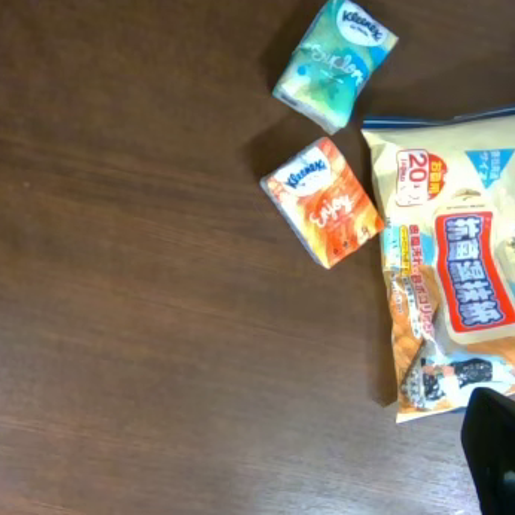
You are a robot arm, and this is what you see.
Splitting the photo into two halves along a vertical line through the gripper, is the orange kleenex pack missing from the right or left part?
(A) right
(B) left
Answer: B
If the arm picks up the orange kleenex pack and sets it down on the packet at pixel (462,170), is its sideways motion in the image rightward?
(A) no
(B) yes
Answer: B
